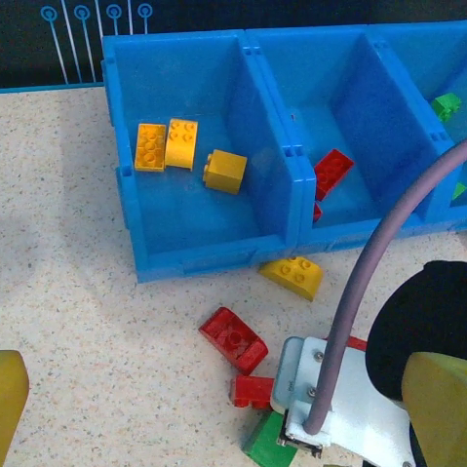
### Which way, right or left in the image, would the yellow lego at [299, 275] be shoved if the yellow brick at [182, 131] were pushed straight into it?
right

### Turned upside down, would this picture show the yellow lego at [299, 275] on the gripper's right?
no

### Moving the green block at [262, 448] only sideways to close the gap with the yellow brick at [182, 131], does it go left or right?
left

